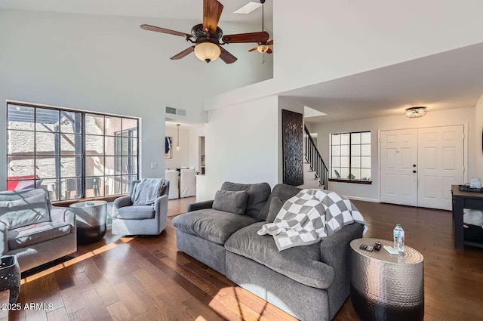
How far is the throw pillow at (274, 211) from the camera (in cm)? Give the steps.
Edges: (279, 198), (266, 222)
Actual span ≈ 32.2 cm
Span in the image = √((279 - 266)² + (222 - 198)²) = 27 px
Focal length ≈ 230 px
Distance from the camera = focal length · actual span / span in the image = 230 · 32.2 / 27 = 274.3 cm
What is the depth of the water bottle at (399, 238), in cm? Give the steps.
Edges: (398, 223), (399, 253)
Actual span ≈ 23.8 cm
Span in the image = √((399 - 398)² + (253 - 223)²) = 30 px
Distance from the camera = focal length · actual span / span in the image = 230 · 23.8 / 30 = 182.5 cm
